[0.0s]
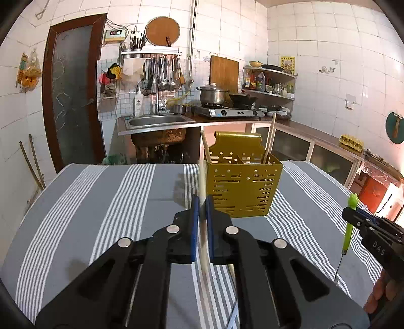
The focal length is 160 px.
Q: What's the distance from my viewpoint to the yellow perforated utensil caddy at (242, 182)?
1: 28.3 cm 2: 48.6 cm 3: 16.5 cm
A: 1
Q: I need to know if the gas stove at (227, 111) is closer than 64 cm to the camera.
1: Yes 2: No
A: 2
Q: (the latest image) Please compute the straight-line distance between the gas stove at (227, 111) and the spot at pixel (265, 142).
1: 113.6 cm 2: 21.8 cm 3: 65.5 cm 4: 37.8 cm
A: 3
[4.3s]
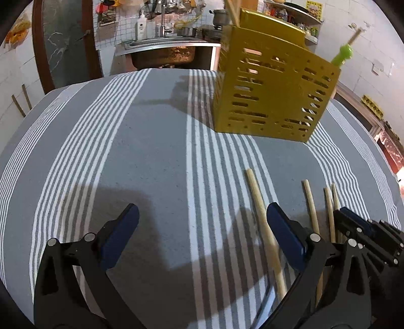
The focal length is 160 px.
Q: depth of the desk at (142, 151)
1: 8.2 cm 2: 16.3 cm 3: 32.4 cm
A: 2
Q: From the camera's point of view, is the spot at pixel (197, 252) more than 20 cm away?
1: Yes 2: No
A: 2
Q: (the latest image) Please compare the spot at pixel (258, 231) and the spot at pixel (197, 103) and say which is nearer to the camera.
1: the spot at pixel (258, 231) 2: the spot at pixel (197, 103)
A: 1
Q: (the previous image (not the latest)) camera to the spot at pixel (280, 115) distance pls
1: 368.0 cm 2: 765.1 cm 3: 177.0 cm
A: 3
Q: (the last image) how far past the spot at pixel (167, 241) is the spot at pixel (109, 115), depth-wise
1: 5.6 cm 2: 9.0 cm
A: 2
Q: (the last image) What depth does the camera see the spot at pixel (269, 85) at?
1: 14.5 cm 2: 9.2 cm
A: 1
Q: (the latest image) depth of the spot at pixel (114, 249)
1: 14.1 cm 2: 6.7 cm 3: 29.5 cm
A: 2
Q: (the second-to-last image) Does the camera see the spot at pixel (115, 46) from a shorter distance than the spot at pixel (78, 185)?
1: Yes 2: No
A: 2
